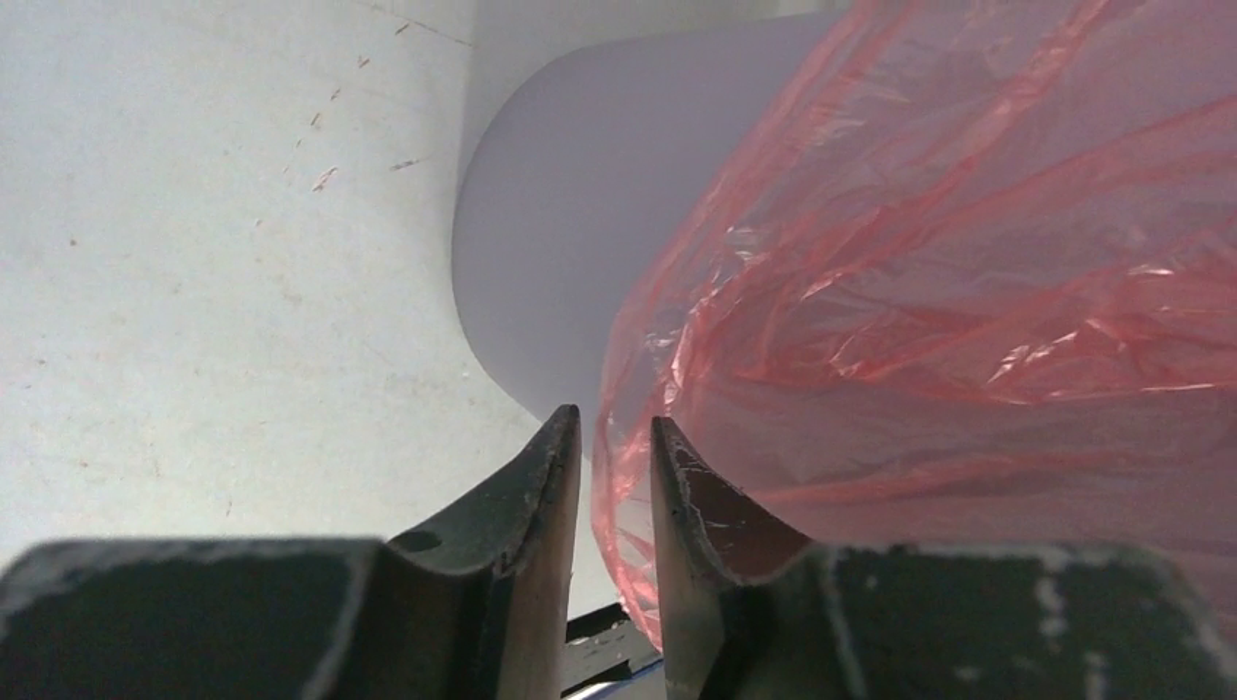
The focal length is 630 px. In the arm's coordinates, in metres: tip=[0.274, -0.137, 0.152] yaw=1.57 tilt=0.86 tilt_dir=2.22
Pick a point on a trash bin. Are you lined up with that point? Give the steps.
Trash bin: at (562, 219)
Going straight down, the gripper lands at: (367, 293)
Error right in the image ≈ 0.048 m
Error up in the image ≈ 0.031 m
Image right, in the arm's axes = (cos(yaw), sin(yaw)) = (cos(1.57), sin(1.57)) = (0.001, 1.000)
Image up, in the arm's axes = (-sin(yaw), cos(yaw)) = (-1.000, 0.001)
Move = error right × image right + error up × image up = 0.048 × (0.001, 1.000) + 0.031 × (-1.000, 0.001) = (-0.031, 0.048) m
New position = tip + move = (0.274, -0.137) + (-0.031, 0.048) = (0.243, -0.089) m
Distance to move = √((-0.031)² + 0.048²) = 0.057 m
Lined up (within 0.02 m)? 0.057 ≥ 0.02, so no
